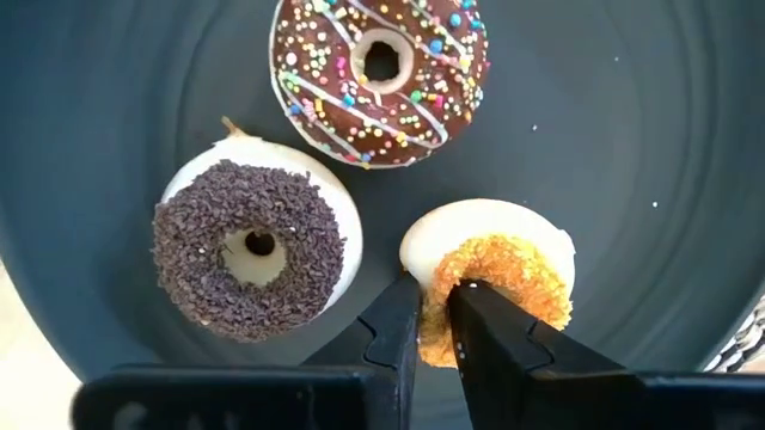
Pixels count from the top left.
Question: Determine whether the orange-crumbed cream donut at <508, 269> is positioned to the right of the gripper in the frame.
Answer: yes

